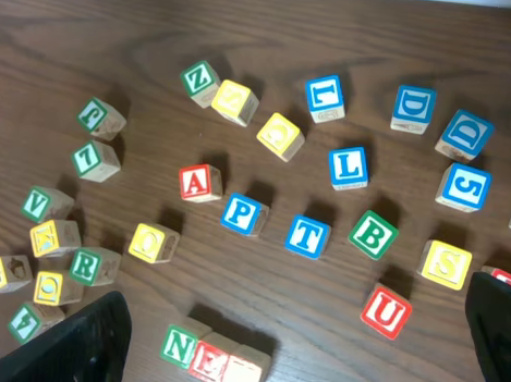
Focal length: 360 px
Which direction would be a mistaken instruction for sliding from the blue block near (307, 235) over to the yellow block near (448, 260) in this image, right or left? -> left
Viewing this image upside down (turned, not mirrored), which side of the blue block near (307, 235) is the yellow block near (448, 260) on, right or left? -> left
